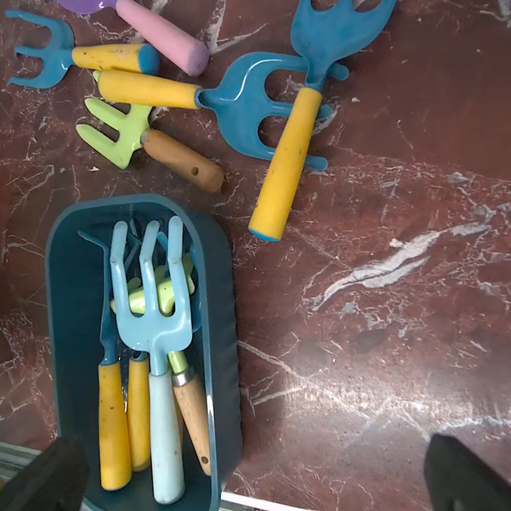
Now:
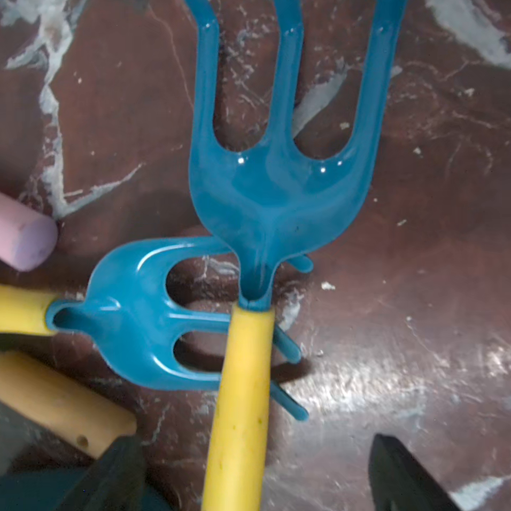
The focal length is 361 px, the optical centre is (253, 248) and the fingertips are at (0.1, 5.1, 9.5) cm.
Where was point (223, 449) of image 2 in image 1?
[276, 162]
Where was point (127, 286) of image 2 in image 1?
[244, 80]
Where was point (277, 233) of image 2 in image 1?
[332, 49]
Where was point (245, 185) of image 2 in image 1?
[321, 28]
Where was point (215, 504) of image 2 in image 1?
[266, 195]
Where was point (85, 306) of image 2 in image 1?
[216, 93]
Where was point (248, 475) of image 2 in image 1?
[288, 179]
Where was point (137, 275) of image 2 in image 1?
[251, 73]
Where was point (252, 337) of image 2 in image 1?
[308, 100]
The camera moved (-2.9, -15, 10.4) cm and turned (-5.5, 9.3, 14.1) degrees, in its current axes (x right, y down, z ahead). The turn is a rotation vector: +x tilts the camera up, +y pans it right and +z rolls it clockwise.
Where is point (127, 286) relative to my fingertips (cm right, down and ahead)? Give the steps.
In image 1: (244, 80)
Lens distortion: small, but non-square pixels can throw off triangulation
Estimated depth ≈ 15.4 cm
Right of the camera = (x − centre x) × depth ÷ focal length = (127 − 253) × 15.4 ÷ 361 = -5.4 cm
Down from the camera = (y − centre y) × depth ÷ focal length = (286 − 248) × 15.4 ÷ 361 = 1.6 cm
Offset = (right, down, depth) − fingertips = (-5.4, 1.6, 15.4) − (0.1, 5.1, 9.5) = (-5.5, -3.5, 5.9) cm
Between the fingers? no
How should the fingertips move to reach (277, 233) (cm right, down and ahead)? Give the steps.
In image 1: (332, 49)
Lens distortion: small, but non-square pixels can throw off triangulation
Estimated depth ≈ 13.3 cm
Right of the camera = (x − centre x) × depth ÷ focal length = (277 − 253) × 13.3 ÷ 361 = 0.9 cm
Down from the camera = (y − centre y) × depth ÷ focal length = (233 − 248) × 13.3 ÷ 361 = -0.6 cm
Offset = (right, down, depth) − fingertips = (0.9, -0.6, 13.3) − (0.1, 5.1, 9.5) = (0.8, -5.7, 3.8) cm
Between the fingers? no
